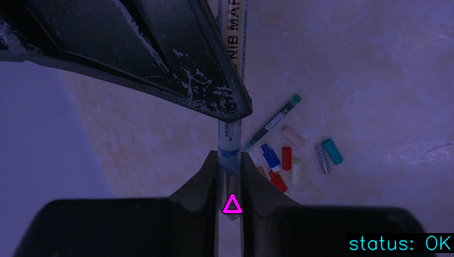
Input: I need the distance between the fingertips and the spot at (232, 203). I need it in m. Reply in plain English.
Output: The fingertips are 0.035m from the spot at (232, 203).
